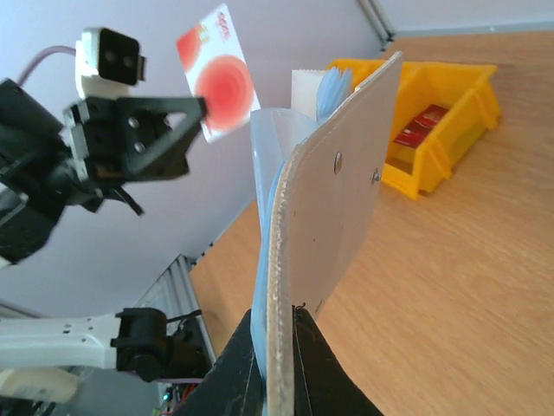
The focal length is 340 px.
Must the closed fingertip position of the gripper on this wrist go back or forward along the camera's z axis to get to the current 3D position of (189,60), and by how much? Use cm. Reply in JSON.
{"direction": "forward", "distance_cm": 16.6}

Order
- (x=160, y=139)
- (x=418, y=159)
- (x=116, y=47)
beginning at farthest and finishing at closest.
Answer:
1. (x=418, y=159)
2. (x=116, y=47)
3. (x=160, y=139)

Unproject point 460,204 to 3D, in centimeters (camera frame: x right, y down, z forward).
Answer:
(23.2, -0.2, 42.0)

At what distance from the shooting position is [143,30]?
24.46 inches

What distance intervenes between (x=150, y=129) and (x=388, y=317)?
1.082 feet

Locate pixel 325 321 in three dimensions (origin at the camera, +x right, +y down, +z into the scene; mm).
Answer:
(69, 155, 456)

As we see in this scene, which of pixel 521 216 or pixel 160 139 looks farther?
pixel 521 216

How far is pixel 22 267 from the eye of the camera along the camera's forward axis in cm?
70.1

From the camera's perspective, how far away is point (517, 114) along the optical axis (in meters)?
0.438

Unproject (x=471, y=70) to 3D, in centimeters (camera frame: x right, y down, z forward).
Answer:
(24.9, -17.1, 42.7)

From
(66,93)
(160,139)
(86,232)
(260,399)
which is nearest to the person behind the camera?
(260,399)

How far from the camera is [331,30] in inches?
29.91

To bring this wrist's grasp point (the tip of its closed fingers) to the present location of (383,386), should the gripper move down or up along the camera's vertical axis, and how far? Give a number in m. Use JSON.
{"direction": "down", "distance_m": 0.159}

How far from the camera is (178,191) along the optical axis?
0.770 metres

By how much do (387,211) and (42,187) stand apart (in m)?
0.424

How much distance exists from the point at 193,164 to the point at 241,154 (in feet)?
0.372

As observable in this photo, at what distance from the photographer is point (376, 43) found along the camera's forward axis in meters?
0.815

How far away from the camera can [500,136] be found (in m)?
0.437

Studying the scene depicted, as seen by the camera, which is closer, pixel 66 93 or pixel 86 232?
pixel 66 93

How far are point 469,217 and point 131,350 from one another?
1.563 feet

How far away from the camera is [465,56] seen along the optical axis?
0.568m

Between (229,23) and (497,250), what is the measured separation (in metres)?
0.346

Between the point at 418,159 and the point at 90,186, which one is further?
the point at 418,159

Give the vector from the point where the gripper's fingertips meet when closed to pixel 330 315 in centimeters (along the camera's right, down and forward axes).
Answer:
(7.4, 11.4, 36.1)

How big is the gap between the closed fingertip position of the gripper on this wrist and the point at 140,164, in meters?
0.217

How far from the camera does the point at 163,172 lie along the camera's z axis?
0.960 feet

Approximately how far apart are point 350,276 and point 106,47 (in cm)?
38.6
